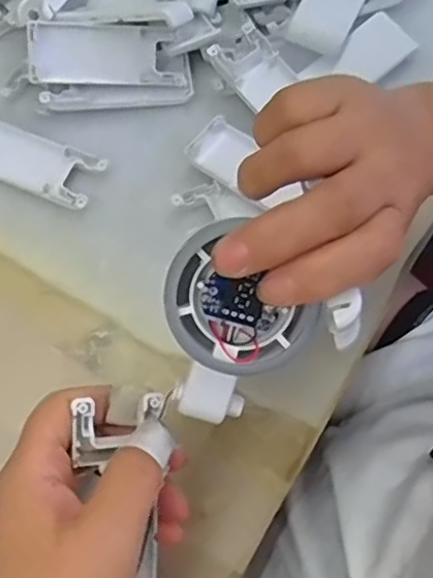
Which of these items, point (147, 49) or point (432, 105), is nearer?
point (432, 105)

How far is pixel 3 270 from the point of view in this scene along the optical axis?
1.295 ft

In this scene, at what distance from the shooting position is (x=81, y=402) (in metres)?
0.249

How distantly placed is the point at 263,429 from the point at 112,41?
0.272 metres

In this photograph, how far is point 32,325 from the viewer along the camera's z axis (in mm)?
386

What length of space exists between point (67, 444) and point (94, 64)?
0.893ft

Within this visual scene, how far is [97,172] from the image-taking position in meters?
0.406

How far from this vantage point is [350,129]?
241 millimetres

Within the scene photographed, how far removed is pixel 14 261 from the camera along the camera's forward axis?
396 millimetres

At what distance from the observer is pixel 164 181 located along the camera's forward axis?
1.317ft

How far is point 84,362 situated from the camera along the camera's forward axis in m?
0.378

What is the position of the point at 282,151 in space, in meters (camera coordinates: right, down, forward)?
(0.024, -0.051, 0.229)

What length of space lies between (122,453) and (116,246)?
0.598 ft

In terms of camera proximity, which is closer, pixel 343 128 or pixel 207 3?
pixel 343 128

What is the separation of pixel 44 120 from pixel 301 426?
0.264m

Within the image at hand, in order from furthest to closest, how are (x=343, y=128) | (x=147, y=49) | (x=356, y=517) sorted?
(x=147, y=49)
(x=356, y=517)
(x=343, y=128)

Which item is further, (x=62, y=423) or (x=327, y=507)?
(x=327, y=507)

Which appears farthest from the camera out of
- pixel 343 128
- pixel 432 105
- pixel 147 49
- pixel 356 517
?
pixel 147 49

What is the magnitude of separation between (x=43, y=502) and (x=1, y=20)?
14.35 inches

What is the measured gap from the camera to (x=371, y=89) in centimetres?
26.7

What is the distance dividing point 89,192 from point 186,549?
225mm

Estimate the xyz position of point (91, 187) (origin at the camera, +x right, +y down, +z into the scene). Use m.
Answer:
(-0.083, -0.067, 0.404)

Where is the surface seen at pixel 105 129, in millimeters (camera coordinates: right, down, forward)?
(-75, -109, 415)
